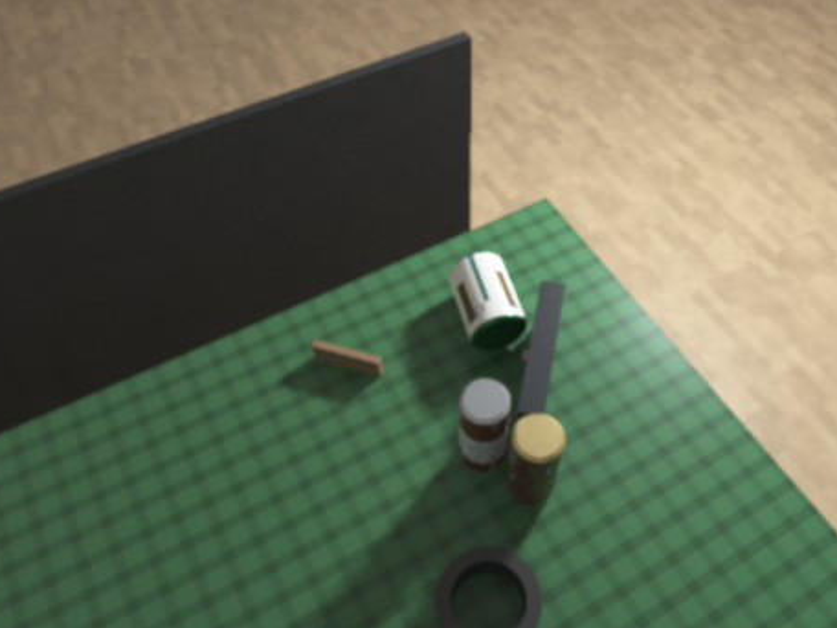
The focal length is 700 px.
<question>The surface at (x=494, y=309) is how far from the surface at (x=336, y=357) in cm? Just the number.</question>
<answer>20.6</answer>
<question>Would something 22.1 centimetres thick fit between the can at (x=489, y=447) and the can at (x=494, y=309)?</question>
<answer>no</answer>
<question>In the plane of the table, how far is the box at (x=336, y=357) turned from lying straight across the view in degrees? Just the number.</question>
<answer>19</answer>
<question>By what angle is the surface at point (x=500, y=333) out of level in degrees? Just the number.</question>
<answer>90</answer>
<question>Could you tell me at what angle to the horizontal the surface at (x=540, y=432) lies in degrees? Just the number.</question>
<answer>0</answer>
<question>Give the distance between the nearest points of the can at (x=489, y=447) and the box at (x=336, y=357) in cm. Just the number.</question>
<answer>13.8</answer>
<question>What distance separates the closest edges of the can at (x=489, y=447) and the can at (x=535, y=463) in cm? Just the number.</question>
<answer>1.4</answer>
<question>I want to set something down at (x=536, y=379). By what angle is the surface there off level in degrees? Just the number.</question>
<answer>0</answer>
